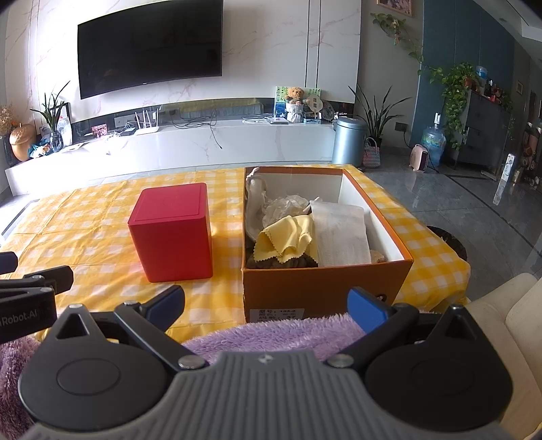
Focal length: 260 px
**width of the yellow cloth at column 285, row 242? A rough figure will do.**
0.08 m

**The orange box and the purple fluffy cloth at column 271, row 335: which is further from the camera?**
the orange box

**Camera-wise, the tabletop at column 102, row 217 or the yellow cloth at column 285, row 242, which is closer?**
the yellow cloth

